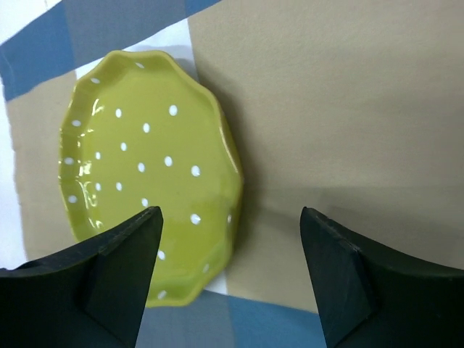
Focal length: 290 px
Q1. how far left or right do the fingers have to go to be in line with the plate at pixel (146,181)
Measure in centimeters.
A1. Looks like 6.6 cm to the left.

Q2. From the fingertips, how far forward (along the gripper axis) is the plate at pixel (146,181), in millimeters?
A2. Something like 61 mm.

